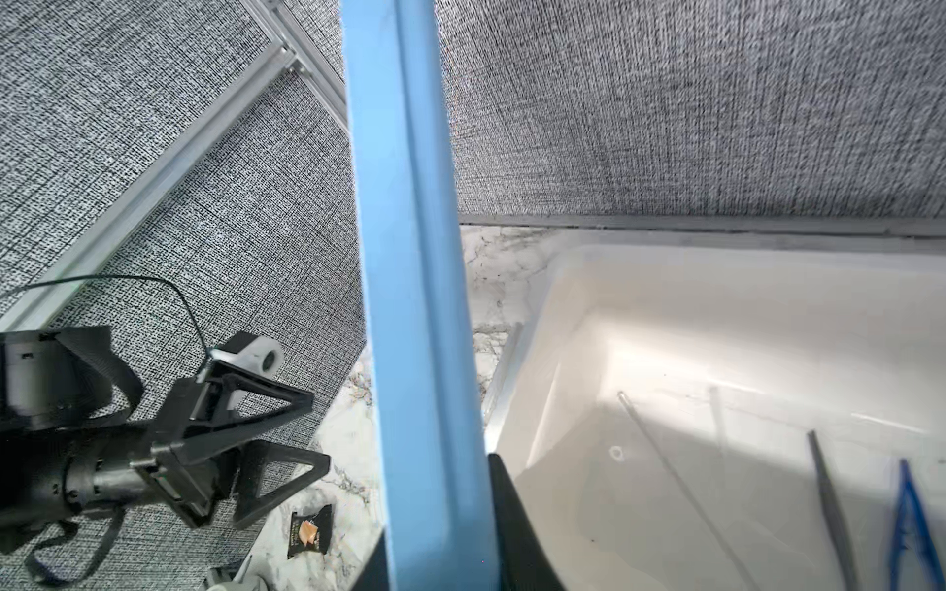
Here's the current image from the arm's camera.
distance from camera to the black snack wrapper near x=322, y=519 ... 469 mm
